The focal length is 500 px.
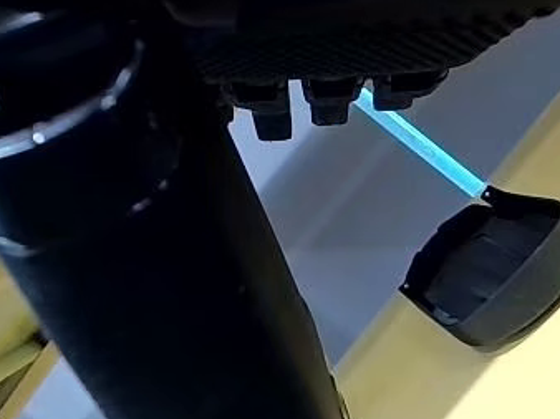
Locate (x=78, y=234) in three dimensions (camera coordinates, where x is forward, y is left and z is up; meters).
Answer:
(0.057, 0.023, -0.003)

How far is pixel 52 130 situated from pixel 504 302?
0.34 meters

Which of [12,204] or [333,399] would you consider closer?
[12,204]

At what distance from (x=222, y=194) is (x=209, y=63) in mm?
19

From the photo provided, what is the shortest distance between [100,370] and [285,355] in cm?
2.5

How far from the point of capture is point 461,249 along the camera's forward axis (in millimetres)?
539

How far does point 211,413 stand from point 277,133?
0.07 meters

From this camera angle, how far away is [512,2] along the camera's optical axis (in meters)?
0.06

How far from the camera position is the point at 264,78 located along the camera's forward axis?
0.248 feet

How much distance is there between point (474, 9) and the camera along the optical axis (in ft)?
0.20

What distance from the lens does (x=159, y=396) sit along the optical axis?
0.215ft

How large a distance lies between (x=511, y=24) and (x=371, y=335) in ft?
2.03

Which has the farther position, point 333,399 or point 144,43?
point 333,399

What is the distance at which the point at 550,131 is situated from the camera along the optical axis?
595 millimetres

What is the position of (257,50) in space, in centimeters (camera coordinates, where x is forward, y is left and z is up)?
(6.7, 0.3, 2.1)

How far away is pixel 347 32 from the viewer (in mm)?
65

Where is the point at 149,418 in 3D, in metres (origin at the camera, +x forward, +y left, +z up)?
(0.067, 0.018, -0.029)

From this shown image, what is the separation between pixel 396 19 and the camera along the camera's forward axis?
0.207 ft

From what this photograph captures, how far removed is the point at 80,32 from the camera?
55 millimetres

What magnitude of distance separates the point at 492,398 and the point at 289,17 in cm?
34.1
